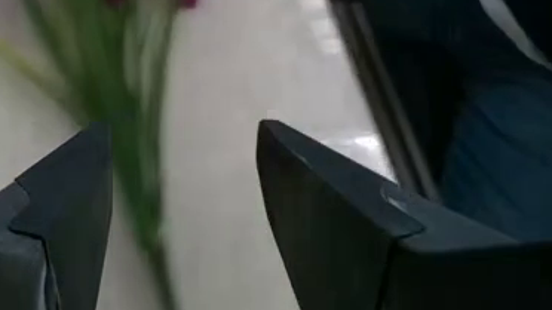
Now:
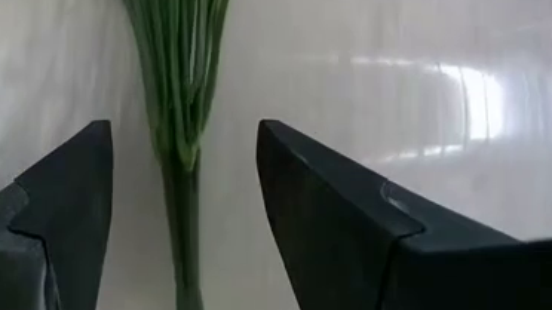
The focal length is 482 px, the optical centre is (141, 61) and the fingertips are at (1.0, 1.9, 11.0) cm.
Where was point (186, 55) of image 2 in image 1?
[142, 172]
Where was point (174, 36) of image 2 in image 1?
[133, 160]
